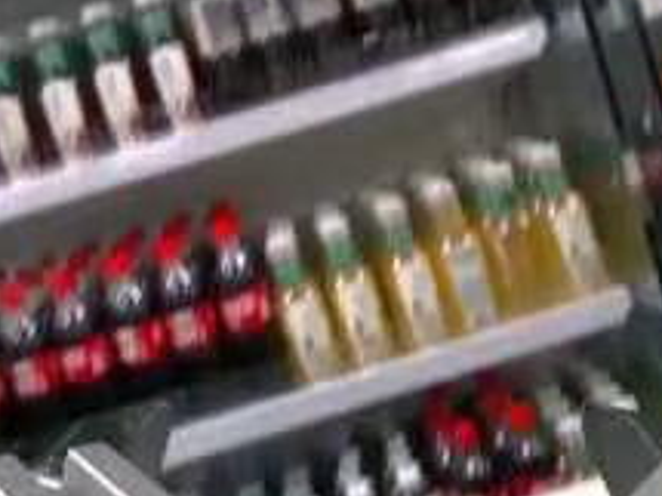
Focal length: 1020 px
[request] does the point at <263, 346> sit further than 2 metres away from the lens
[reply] Nope.
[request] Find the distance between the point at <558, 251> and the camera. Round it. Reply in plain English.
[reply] The picture puts the point at <558, 251> at a depth of 1.3 metres.
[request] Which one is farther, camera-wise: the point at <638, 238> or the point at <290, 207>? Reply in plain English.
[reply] Looking at the point at <638, 238> and the point at <290, 207>, the one further back is the point at <290, 207>.
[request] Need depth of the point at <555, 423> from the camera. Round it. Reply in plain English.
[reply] The point at <555, 423> sits 1.4 metres from the camera.
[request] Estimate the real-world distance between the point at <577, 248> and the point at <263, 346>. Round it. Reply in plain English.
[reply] The distance of the point at <577, 248> from the point at <263, 346> is about 0.4 metres.
